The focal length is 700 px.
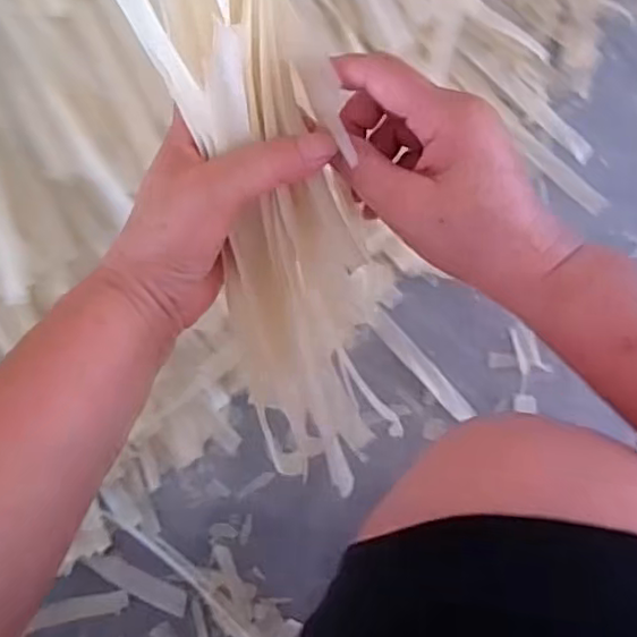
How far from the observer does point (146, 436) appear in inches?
24.02

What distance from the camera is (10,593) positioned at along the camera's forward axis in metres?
0.270

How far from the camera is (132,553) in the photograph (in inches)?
24.85

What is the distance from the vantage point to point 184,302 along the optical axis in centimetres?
32.3

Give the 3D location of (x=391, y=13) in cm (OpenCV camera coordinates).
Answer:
(6.2, -25.8, 55.4)

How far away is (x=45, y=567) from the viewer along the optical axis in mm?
289

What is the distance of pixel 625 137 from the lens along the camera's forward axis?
1.947ft

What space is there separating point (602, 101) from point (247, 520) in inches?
18.62

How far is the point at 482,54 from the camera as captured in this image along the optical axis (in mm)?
575

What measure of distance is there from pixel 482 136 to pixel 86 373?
0.191 metres

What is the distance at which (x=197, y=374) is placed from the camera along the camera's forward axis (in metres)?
0.596

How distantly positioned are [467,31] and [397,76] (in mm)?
322

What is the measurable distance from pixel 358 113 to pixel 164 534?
1.425 feet

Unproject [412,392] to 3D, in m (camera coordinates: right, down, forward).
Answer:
(0.077, 0.057, 0.611)

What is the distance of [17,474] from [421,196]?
191 mm

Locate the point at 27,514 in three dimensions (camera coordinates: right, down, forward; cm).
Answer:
(-10.8, 7.0, 26.9)

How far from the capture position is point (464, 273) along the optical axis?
0.302m
